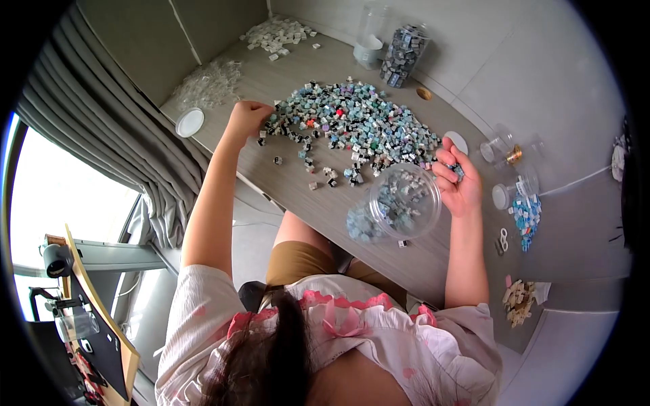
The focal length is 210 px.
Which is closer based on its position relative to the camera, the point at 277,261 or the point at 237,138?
the point at 237,138

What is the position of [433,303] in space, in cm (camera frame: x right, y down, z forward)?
(24.3, 22.0, 36.3)

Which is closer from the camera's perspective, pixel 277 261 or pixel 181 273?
pixel 181 273

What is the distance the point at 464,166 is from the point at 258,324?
366 millimetres

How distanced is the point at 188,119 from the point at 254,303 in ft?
1.546

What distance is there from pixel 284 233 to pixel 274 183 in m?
0.248

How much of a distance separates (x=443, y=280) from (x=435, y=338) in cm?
22.1

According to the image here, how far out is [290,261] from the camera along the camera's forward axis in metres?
0.530

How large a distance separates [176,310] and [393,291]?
0.487 metres

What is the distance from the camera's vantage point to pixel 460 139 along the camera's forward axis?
0.436m

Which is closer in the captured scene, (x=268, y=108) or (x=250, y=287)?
(x=268, y=108)

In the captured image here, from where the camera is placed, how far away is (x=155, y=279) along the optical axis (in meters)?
1.122

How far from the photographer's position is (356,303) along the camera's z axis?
0.294m

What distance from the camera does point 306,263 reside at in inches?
21.04

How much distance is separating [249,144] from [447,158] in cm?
37.2

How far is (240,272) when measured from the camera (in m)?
1.111

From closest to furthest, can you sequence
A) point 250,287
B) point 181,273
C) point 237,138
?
point 181,273 → point 237,138 → point 250,287

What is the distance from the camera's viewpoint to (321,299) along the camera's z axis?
0.896 ft

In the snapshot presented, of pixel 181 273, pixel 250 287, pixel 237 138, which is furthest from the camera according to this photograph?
pixel 250 287

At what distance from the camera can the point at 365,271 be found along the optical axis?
543 mm

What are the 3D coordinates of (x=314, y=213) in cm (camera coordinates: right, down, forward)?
(-1.3, 2.3, 39.6)

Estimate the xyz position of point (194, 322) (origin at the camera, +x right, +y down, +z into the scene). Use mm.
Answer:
(-153, 146, 184)

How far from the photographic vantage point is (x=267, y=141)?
0.417 meters
